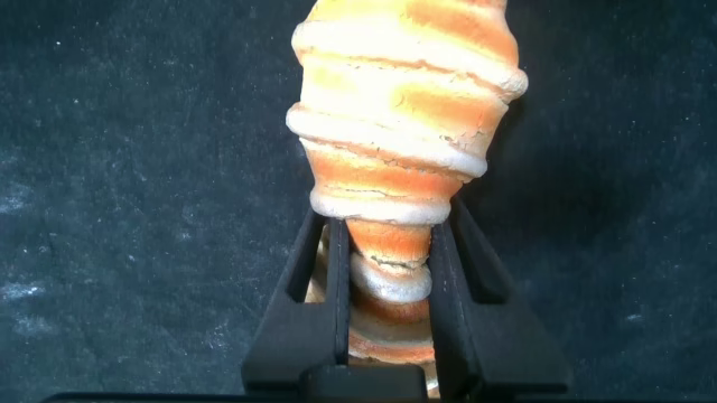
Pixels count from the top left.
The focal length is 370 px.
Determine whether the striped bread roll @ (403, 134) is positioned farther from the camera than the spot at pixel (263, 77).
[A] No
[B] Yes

[A] No

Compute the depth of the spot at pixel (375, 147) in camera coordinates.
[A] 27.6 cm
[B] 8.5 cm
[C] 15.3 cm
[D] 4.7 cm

[B] 8.5 cm

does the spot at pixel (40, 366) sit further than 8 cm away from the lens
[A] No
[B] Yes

[B] Yes

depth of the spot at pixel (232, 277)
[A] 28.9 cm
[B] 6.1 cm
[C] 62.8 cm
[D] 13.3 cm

[D] 13.3 cm

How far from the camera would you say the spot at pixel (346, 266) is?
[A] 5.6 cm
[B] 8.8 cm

[B] 8.8 cm

